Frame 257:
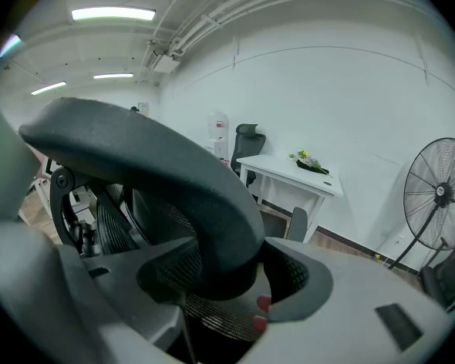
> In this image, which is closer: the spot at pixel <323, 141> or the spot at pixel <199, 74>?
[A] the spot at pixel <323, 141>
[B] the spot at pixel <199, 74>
[A]
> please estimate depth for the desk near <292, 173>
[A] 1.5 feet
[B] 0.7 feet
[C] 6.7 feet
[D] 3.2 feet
[D]
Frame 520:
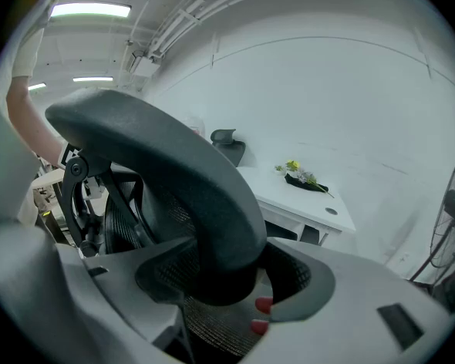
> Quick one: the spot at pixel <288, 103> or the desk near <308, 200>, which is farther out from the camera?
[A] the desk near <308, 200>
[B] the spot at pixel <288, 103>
[B]
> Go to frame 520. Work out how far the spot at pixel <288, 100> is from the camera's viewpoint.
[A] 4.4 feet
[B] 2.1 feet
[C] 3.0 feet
[C]
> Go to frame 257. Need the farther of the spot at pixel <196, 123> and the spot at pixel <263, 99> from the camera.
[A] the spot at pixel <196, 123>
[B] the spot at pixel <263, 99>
[A]
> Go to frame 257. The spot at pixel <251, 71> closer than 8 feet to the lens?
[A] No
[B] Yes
[B]
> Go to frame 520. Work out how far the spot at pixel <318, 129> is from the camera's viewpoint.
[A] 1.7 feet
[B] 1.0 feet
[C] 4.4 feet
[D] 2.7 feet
[D]
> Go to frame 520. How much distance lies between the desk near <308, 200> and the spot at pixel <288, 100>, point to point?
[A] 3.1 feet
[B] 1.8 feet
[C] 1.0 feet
[A]
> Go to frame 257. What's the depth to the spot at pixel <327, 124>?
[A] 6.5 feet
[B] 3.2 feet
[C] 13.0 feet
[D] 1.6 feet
[B]
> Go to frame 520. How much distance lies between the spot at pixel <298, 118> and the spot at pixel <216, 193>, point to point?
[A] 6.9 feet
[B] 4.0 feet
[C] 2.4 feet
[B]
